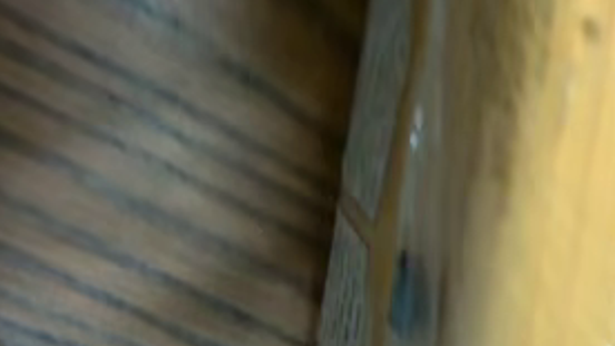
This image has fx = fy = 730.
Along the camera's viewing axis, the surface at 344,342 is 4 inches out.
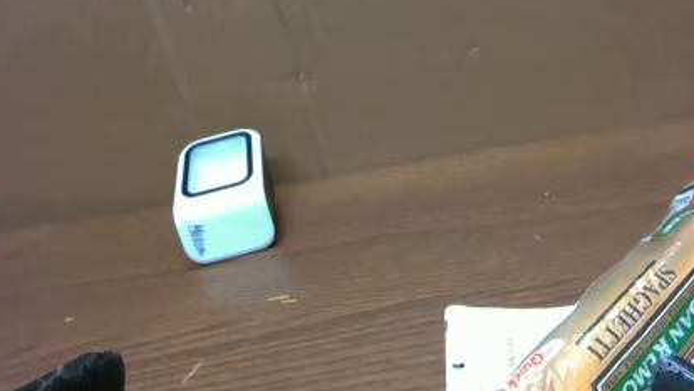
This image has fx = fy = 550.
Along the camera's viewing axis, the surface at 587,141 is 22 inches out.
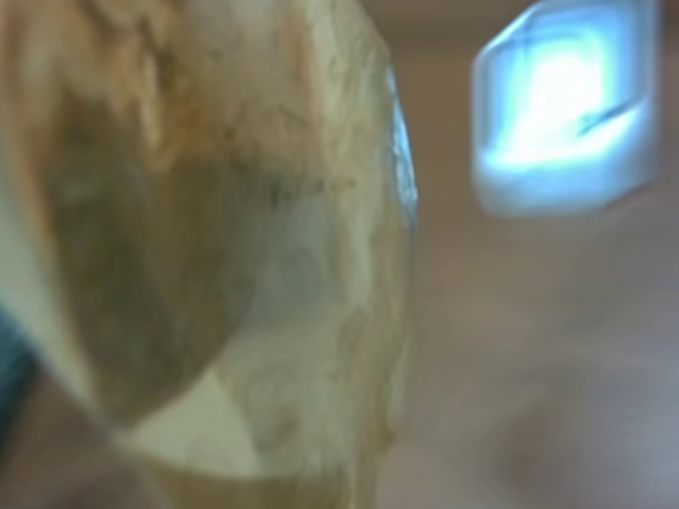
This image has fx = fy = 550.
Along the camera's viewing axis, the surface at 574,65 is 18 inches out.
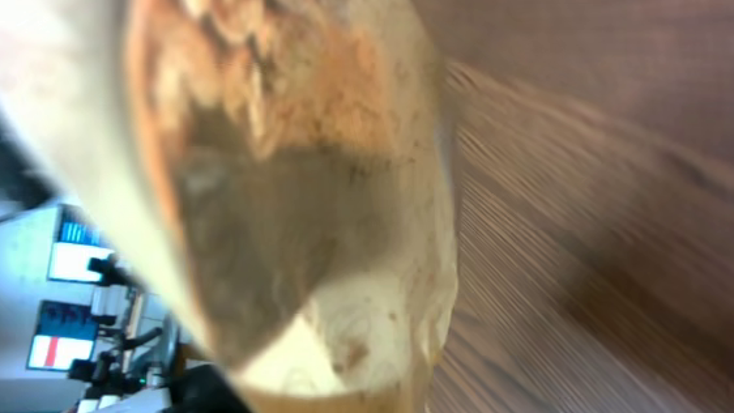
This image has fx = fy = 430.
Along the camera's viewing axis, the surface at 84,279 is 117 inches out.
